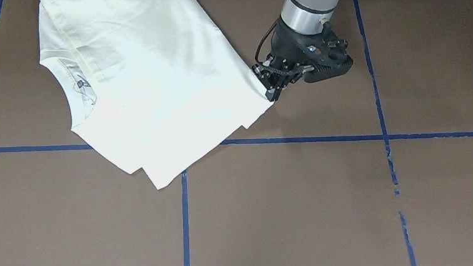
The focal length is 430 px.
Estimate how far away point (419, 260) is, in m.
0.760
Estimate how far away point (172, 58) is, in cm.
89.9
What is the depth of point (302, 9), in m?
0.637
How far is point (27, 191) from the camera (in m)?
0.782
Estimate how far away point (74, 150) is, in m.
0.816
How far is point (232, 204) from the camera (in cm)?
78.8
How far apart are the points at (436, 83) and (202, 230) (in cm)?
58.0
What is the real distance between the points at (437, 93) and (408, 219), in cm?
28.0
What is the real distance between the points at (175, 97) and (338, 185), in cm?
35.5
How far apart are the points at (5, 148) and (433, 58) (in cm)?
89.4
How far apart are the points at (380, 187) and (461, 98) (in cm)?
27.4
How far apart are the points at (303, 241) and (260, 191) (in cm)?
11.2
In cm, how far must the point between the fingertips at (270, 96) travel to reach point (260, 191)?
17.9
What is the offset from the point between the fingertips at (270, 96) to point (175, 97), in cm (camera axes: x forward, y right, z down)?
3.9, -18.5, 0.3
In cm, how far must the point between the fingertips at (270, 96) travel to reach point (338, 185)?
21.0
